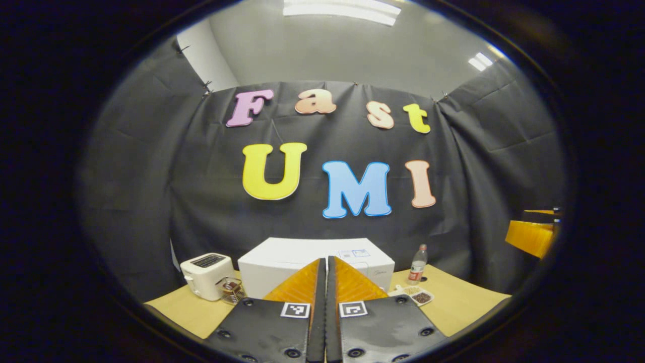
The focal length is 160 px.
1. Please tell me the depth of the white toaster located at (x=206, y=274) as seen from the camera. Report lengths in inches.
14.1
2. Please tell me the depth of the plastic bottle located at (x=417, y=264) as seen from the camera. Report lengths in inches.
20.3
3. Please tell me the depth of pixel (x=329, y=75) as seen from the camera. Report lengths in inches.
79.1
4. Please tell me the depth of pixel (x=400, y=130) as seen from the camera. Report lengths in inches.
36.2
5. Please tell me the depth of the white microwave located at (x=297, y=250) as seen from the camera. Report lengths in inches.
19.4
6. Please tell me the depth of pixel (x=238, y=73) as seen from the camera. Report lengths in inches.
72.2
